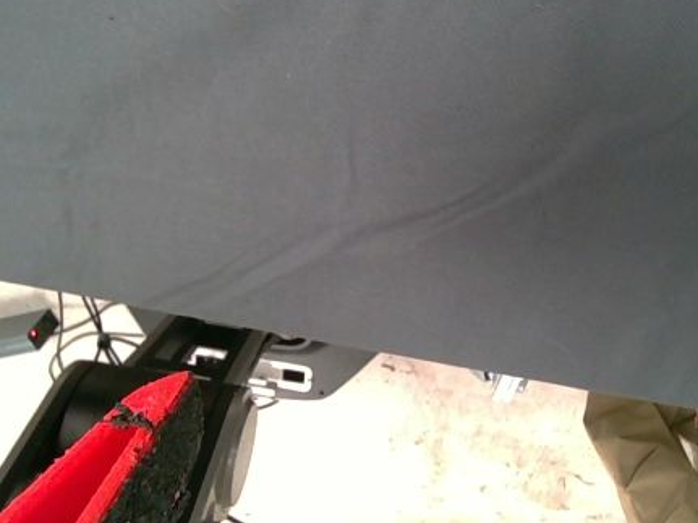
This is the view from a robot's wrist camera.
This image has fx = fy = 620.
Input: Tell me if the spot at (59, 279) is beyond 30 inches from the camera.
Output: no
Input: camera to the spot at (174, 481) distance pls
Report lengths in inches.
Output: 3.6 inches
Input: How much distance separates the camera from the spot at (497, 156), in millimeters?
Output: 235 millimeters
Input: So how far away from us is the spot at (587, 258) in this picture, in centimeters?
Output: 25.5 centimeters
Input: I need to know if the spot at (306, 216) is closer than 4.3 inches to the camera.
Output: no
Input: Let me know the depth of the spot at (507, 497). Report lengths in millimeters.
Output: 1289 millimeters
